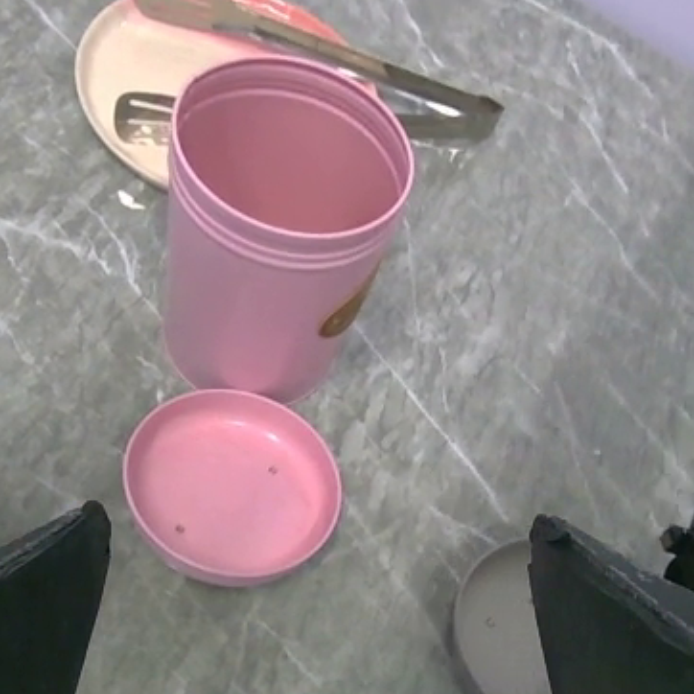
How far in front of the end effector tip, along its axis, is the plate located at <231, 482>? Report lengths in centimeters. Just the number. 16.0
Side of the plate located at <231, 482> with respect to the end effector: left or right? left
